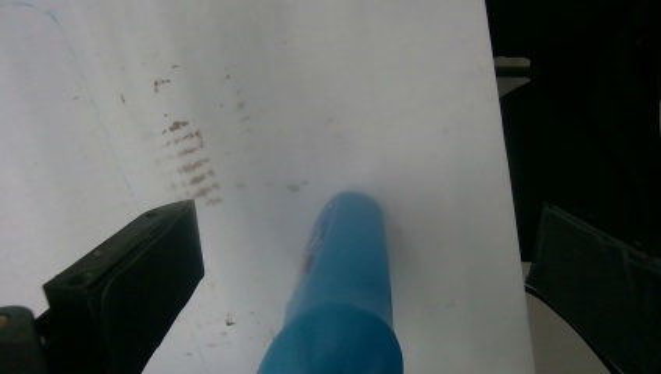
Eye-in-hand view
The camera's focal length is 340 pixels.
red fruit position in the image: No red fruit visible
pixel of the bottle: 343,287
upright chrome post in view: False
